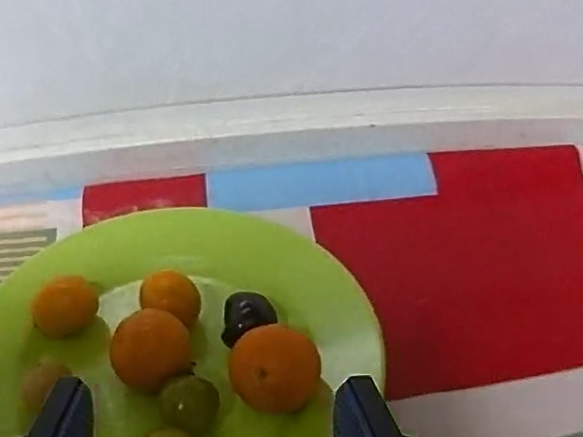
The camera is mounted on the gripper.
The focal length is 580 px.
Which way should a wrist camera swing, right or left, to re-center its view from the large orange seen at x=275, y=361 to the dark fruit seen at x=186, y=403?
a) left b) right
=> a
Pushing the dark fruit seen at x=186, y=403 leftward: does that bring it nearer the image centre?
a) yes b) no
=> b
